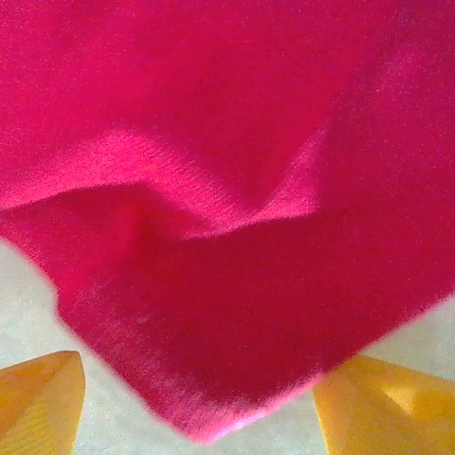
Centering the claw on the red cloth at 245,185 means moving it 1.0 cm right and 4.6 cm up.
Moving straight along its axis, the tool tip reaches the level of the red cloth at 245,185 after 0.7 cm.
